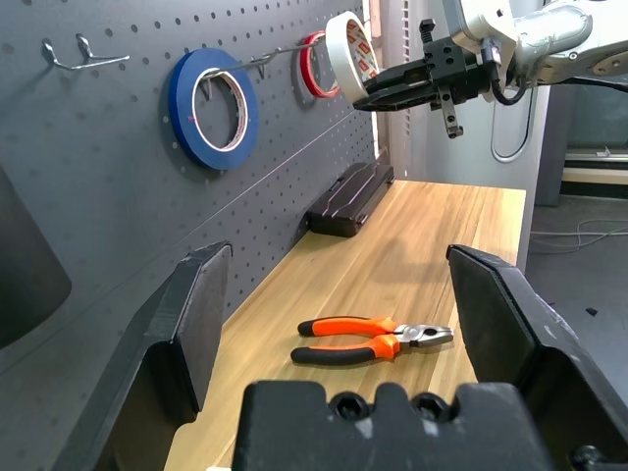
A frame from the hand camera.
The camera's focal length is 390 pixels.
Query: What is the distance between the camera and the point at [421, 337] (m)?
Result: 0.367 meters
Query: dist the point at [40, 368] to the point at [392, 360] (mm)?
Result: 288 millimeters
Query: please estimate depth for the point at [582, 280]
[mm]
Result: 1228 millimeters
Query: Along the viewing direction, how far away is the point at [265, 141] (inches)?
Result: 18.9 inches
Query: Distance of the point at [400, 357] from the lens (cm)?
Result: 37.0 centimeters
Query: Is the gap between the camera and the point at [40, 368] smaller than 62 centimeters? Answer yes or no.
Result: yes
